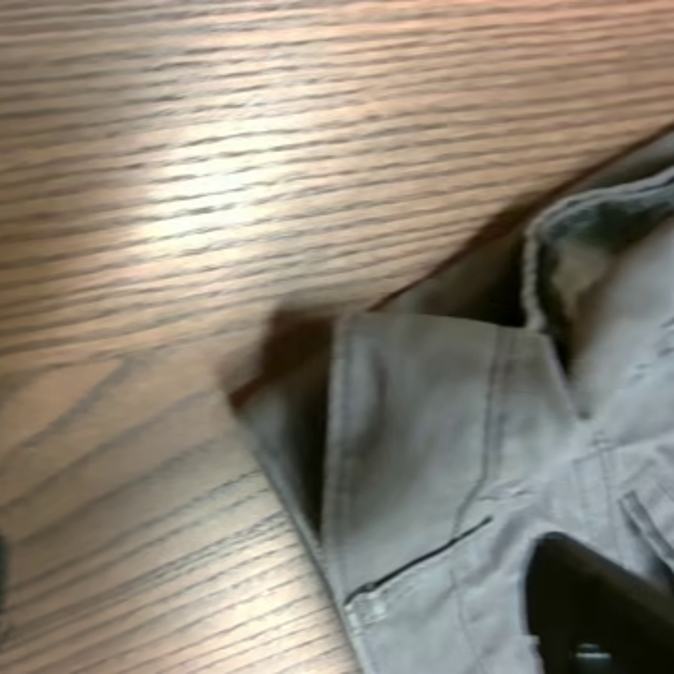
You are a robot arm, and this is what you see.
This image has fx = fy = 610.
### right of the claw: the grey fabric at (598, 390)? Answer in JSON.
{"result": true}

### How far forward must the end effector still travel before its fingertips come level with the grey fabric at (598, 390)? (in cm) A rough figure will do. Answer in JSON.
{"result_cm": 6}

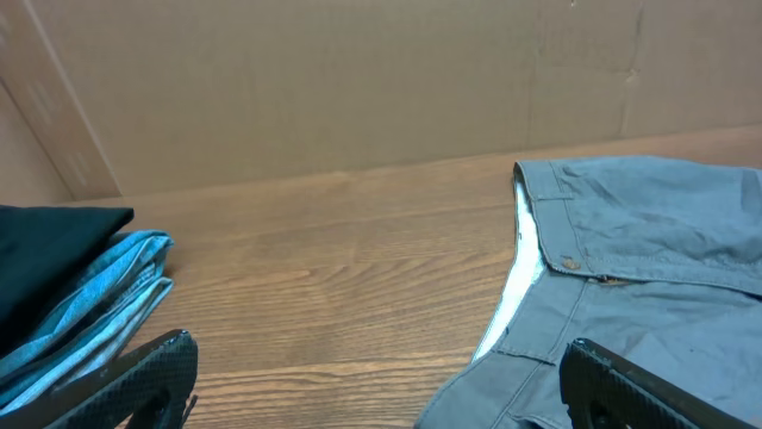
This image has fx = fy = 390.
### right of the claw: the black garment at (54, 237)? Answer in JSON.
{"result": false}

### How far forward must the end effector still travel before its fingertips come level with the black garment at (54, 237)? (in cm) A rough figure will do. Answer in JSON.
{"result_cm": 21}

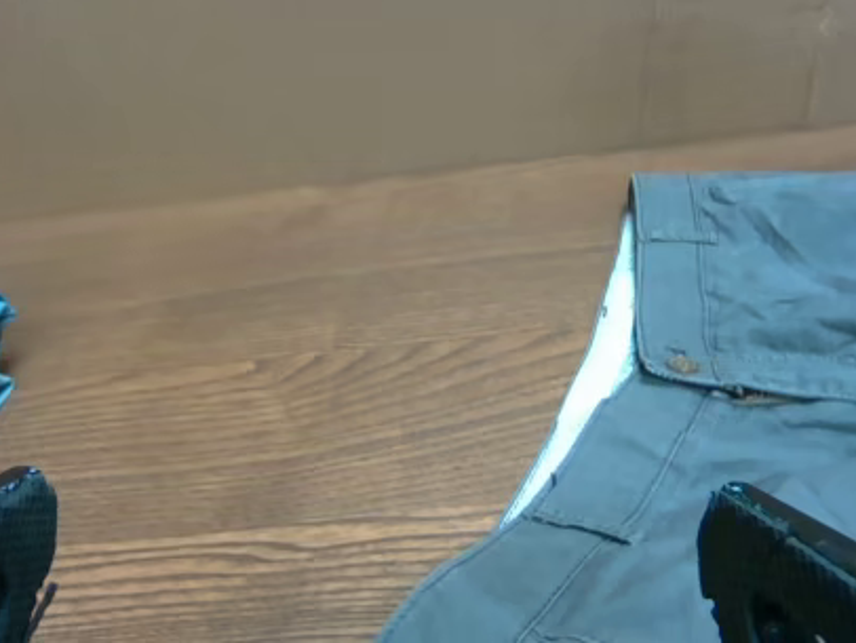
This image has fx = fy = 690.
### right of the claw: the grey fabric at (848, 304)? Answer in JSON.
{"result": true}

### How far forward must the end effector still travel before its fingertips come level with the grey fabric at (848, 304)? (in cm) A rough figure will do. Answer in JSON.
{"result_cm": 25}

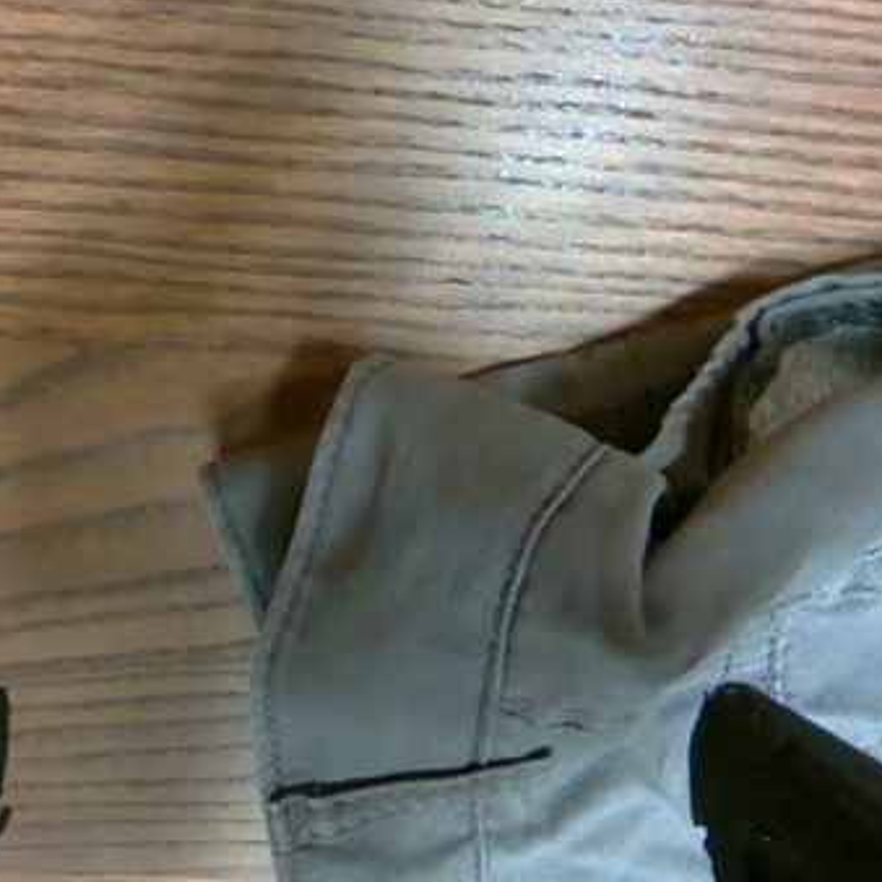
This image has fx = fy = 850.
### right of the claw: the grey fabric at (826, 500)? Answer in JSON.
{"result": true}

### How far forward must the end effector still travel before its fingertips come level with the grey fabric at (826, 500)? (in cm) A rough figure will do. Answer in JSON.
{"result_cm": 5}

